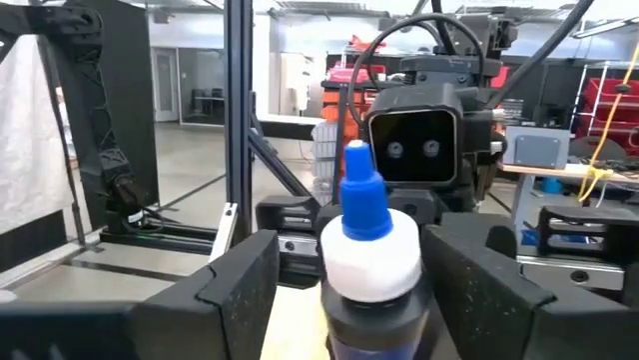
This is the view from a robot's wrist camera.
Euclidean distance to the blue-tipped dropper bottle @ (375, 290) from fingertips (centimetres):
2.2
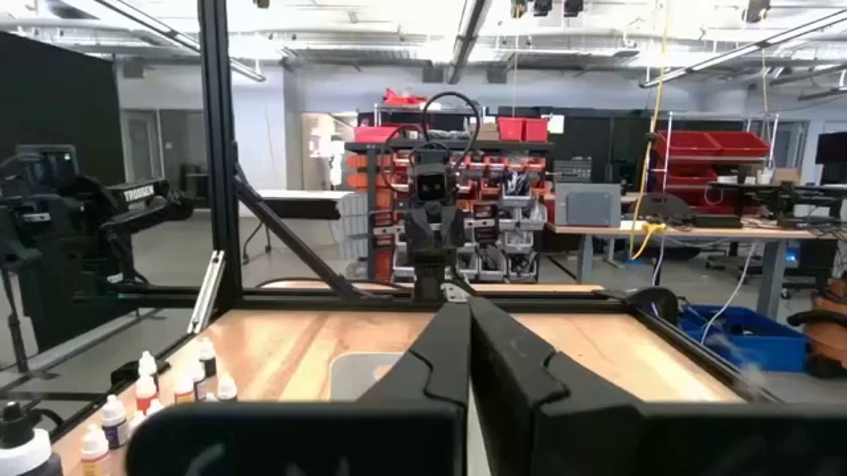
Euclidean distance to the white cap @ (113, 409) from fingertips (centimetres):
43.4
